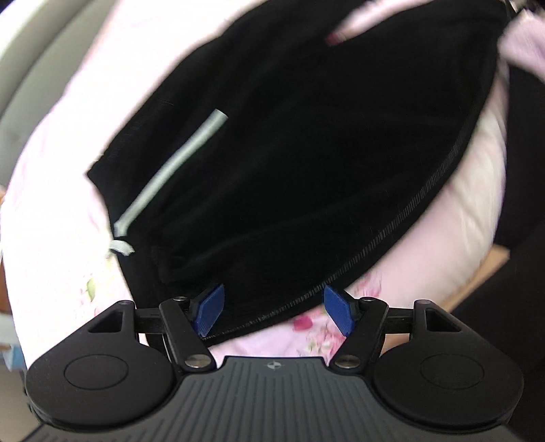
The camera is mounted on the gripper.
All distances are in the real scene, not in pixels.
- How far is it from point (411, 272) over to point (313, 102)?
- ~207mm
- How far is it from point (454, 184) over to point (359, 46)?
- ~225mm
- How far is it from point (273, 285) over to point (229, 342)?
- ~81mm
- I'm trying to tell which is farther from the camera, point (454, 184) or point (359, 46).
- point (359, 46)
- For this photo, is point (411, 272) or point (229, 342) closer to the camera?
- point (411, 272)
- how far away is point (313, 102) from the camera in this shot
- ~255mm
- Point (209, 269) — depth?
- ~241mm
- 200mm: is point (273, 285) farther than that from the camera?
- yes
